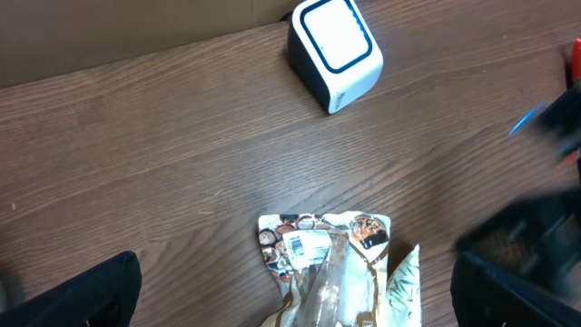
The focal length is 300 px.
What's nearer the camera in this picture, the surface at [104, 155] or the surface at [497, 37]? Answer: surface at [104, 155]
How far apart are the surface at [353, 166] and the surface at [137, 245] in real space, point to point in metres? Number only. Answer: 0.280
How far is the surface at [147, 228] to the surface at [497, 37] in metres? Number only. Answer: 0.590
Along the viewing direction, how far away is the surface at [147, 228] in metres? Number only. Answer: 0.345
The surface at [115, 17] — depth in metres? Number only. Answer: 0.347
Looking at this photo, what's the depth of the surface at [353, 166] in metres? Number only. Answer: 0.389
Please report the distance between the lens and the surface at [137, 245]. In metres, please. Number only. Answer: 0.338
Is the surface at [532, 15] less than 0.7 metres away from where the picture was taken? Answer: yep
